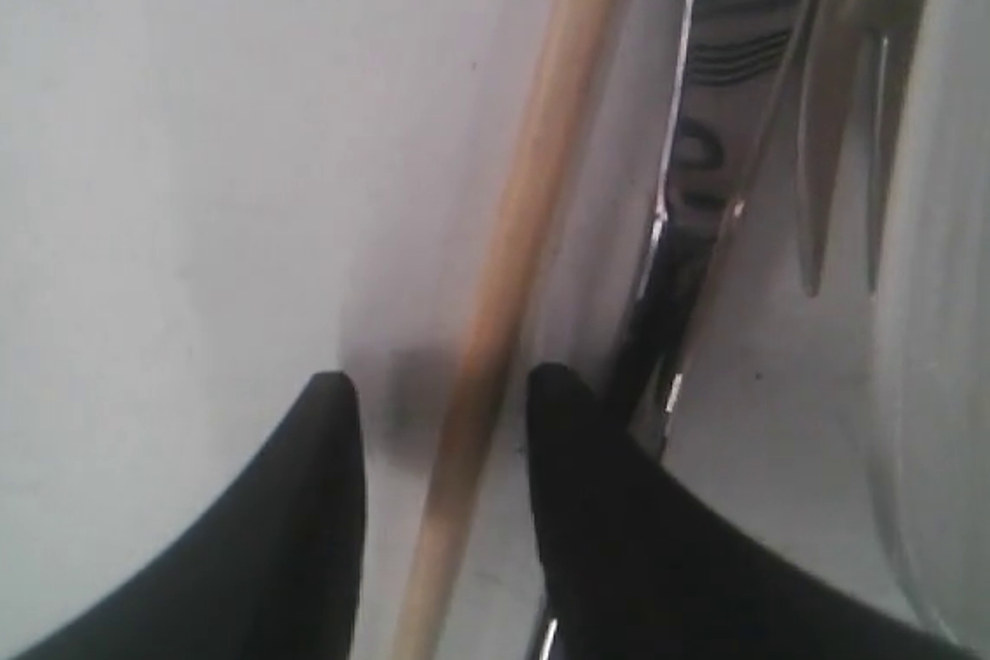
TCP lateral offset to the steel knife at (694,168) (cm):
right by 3
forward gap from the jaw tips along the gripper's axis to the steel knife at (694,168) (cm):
1
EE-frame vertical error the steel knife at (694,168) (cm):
up by 4
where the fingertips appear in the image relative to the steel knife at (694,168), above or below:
below
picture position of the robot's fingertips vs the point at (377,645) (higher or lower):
higher
